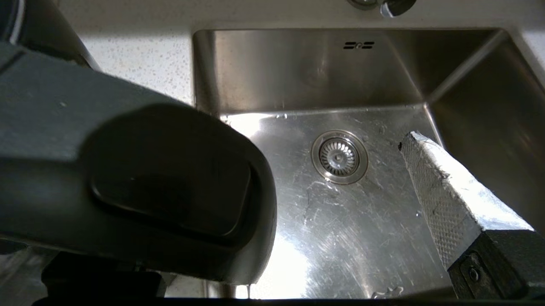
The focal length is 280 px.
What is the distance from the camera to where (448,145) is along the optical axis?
549 millimetres

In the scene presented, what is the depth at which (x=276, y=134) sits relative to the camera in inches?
20.95

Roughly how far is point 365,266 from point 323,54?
0.351 meters

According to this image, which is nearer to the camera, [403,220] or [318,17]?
[318,17]

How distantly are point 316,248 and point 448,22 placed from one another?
402 mm

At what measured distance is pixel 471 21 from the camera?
1.328 feet

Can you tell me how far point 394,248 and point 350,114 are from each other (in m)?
0.261

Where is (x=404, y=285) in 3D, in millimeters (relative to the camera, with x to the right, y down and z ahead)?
(222, 213, 461)

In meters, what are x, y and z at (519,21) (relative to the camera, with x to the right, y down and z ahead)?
(0.375, -0.208, 0.417)

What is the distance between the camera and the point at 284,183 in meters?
0.505

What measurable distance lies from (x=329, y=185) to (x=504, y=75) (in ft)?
1.088

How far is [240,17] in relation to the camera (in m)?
0.353

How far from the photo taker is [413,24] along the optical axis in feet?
1.279

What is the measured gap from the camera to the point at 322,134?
1.746 feet

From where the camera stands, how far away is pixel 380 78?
47.9 centimetres

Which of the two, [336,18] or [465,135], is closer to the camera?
[336,18]

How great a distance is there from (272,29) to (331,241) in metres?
0.346

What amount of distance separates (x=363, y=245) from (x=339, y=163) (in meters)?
0.149

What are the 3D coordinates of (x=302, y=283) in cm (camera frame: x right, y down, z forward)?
(5.0, 20.4, 45.1)

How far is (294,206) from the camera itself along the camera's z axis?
488 millimetres
